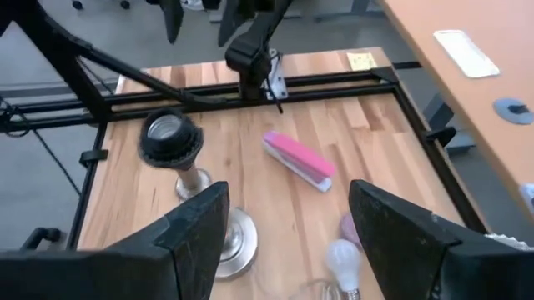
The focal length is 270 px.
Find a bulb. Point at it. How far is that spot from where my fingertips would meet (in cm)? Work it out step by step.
Where the fingertips would meet: at (292, 193), depth ≈ 10.9 cm
Bulb: at (344, 259), depth ≈ 42.6 cm
Forward = object depth - fingertip depth = 42.6 - 10.9 = 31.7 cm
Right of the fingertips ≈ 11.3 cm
Down from the fingertips ≈ 15.9 cm
Total distance = sqrt(forward^2 + right^2 + down^2) = sqrt(31.7^2 + 11.3^2 + 15.9^2) = 37.2 cm
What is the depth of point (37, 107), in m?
0.66
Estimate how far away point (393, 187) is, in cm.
54.7
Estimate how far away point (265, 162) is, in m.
0.59
